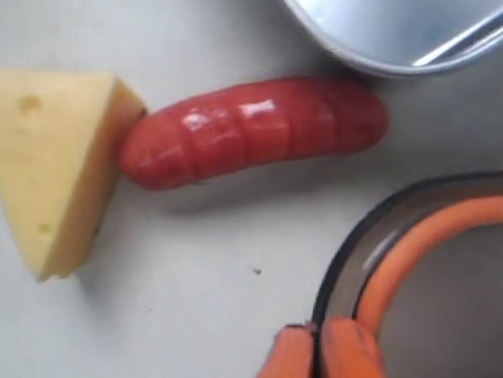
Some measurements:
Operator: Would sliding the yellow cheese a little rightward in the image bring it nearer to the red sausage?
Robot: yes
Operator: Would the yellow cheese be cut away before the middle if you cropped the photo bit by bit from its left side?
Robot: yes
